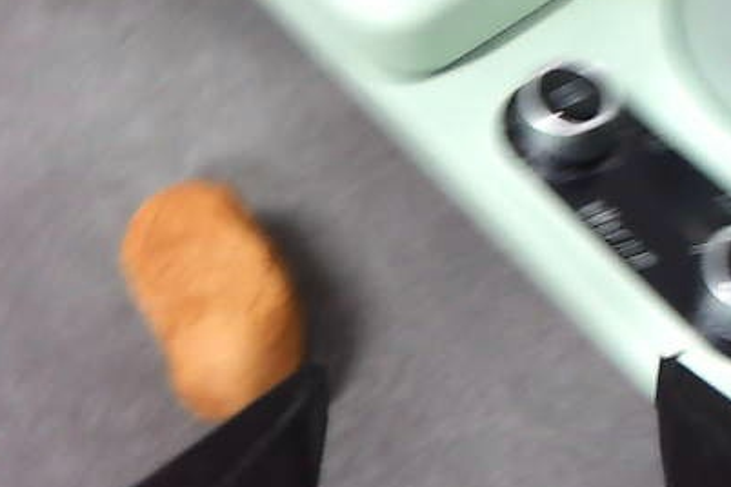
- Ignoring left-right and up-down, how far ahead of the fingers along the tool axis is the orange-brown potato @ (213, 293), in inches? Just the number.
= 5.7
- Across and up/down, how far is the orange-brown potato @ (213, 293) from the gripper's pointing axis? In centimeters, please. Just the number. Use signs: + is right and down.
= (-9.4, 6.1)
